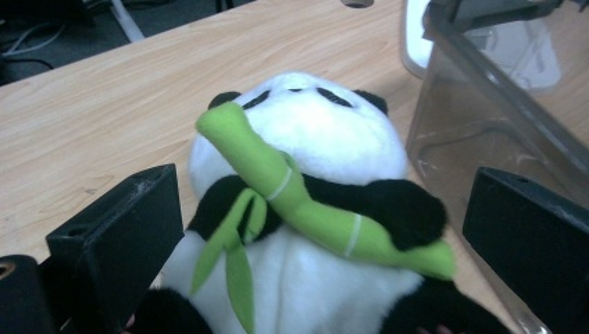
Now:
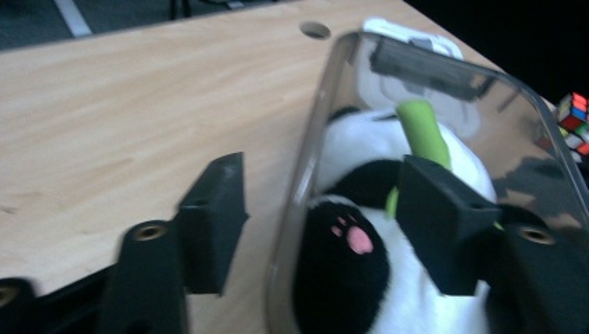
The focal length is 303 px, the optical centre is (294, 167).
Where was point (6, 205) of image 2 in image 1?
[86, 186]
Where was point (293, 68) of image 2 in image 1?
[337, 40]
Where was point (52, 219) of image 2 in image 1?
hidden
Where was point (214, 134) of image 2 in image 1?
hidden
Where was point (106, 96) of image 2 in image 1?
[161, 87]
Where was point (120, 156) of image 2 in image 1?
[176, 138]
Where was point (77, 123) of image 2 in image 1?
[138, 112]
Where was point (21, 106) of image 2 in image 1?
[93, 103]
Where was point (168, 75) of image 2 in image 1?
[215, 61]
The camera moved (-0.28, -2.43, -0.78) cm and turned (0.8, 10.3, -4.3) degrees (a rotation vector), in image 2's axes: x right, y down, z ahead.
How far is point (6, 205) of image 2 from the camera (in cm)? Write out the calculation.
Match in image 1: (86, 186)
Lens distortion: small
Corrected for the turn = (86, 186) rotated by (-0.8, -10.3, 4.3) degrees = (-8, 173)
Parallax in y = 173 − 205 = -32 px
Pixels from centre = 173 − 167 = 6 px
Depth = (focal length × move down − pixels from centre × move ahead) / parallax = (303 × (-2.43) − 6 × (-0.78)) / (-32) = (-736.29 − (-4.68)) / (-32) = -731.61 / (-32) = 22.9 cm
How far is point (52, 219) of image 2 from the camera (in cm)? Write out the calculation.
Match in image 1: hidden, so can't triangulate
Estimated depth ≈ 23.3 cm
